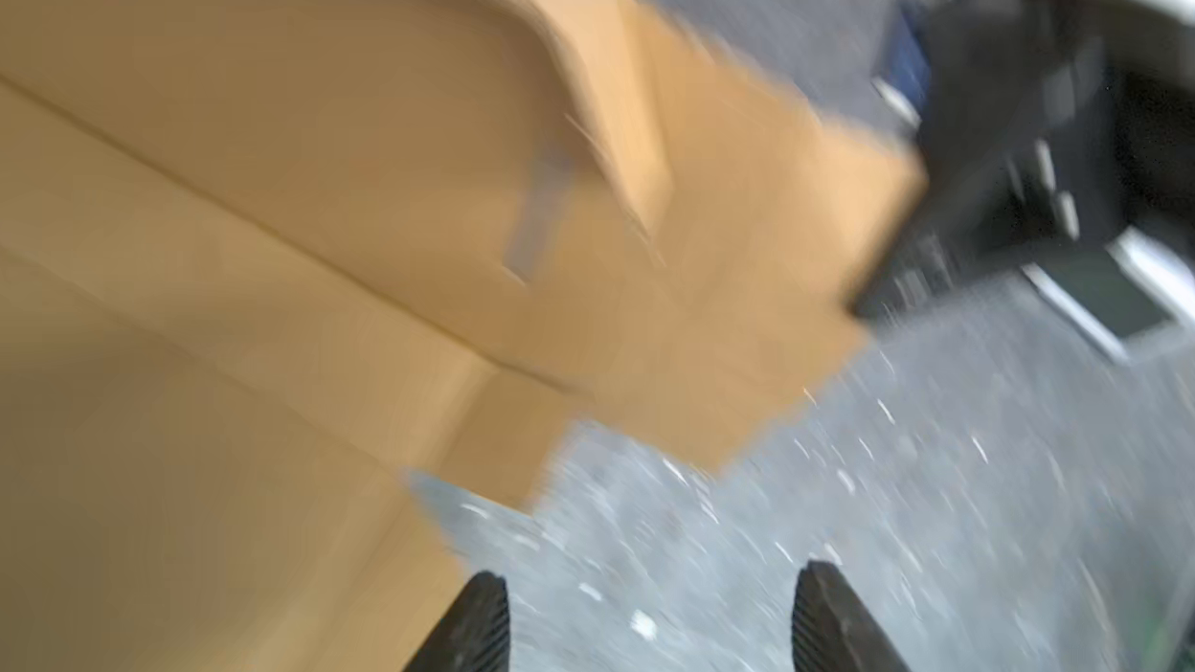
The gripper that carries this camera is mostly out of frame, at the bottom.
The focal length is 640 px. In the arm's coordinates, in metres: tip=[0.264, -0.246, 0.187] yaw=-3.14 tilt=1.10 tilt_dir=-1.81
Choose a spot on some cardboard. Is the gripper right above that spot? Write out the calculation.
Cardboard: pixel (64, 567)
Going straight down, the gripper lands at: (428, 669)
Offset right in the picture ~ -0.114 m
Offset up in the picture ~ 0.023 m
Picture right, in the arm's axes = (cos(yaw), sin(yaw)) = (cos(-3.14), sin(-3.14)) = (-1.000, -0.002)
Picture up, in the arm's axes = (-sin(yaw), cos(yaw)) = (0.002, -1.000)
Move = offset right * picture right + offset up * picture up = -0.114 * (-1.000, -0.002) + 0.023 * (0.002, -1.000) = (0.114, -0.023) m
New position = tip + move = (0.264, -0.246) + (0.114, -0.023) = (0.378, -0.269) m
Length of the move = sqrt(0.114**2 + (-0.023)**2) = 0.116 m
Lined up (within 0.02 m)? 0.116 >= 0.02, so no
